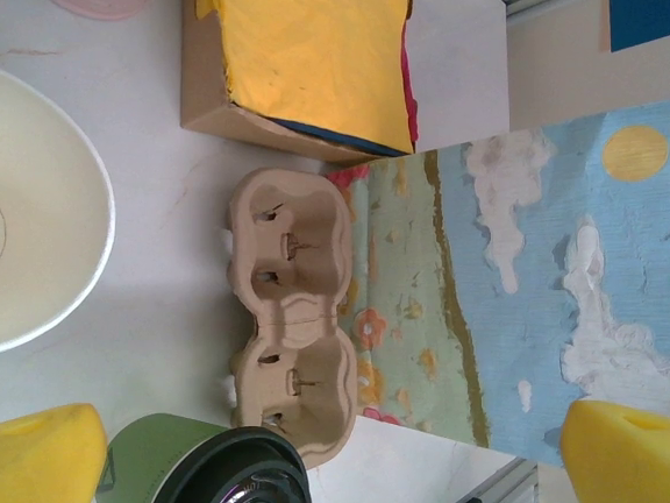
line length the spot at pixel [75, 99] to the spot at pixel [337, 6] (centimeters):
21
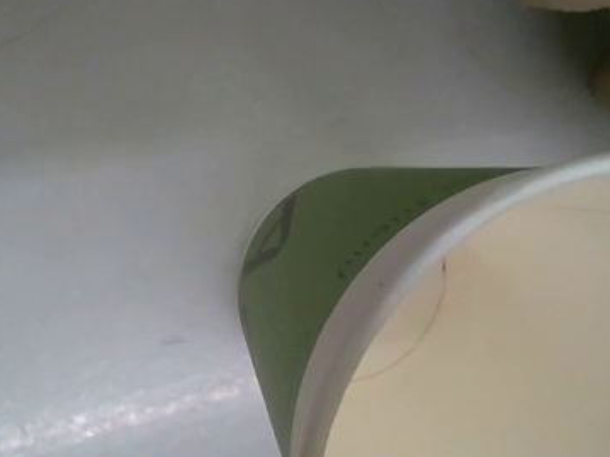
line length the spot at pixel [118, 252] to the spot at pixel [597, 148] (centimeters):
15
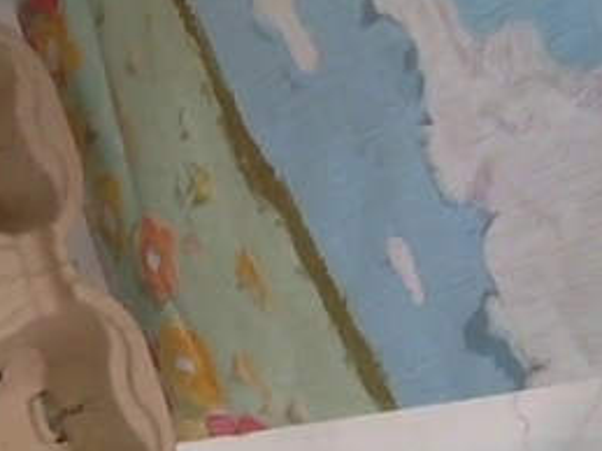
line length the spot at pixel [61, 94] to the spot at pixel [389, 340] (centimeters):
19
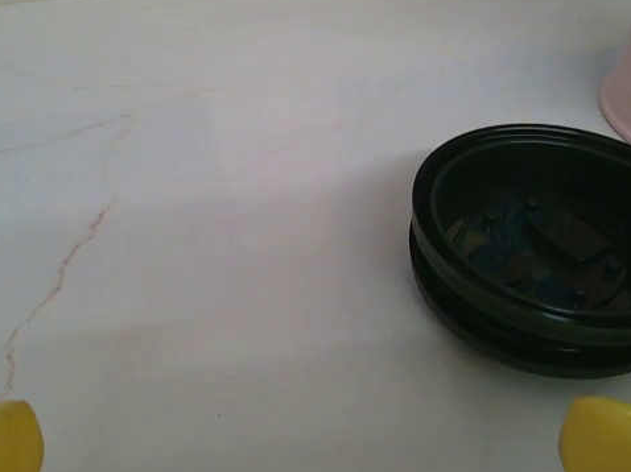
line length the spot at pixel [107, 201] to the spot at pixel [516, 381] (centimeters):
18
